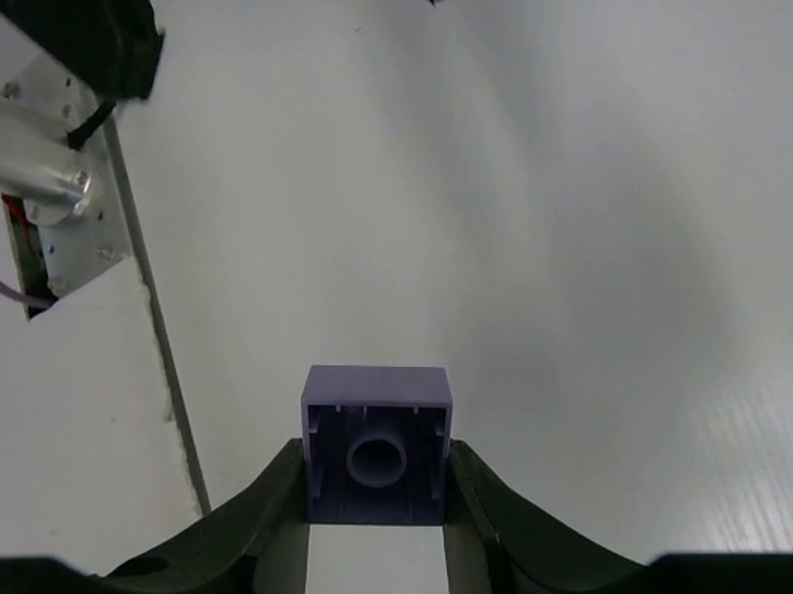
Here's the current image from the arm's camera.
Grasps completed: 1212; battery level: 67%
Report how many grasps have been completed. 1212 grasps have been completed.
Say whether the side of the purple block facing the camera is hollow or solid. hollow
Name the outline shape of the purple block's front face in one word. Square
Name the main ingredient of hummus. chickpeas
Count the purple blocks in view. There is one purple block.
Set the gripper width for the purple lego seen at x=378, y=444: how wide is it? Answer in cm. 3.0 centimetres
